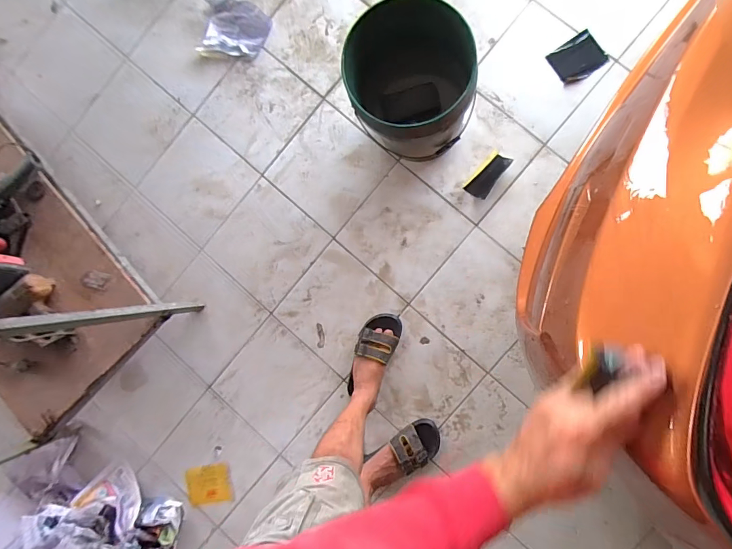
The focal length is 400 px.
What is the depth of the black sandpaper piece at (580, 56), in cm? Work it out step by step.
Edge pixels: (556, 74), (598, 44)
Physical size ≈ 14.4 cm
Apparent size = √((598 − 556)² + (74 − 44)²) = 52 px
Depth = focal length × physical size ÷ apparent size = 400 × 14.4 ÷ 52 = 110.8 cm
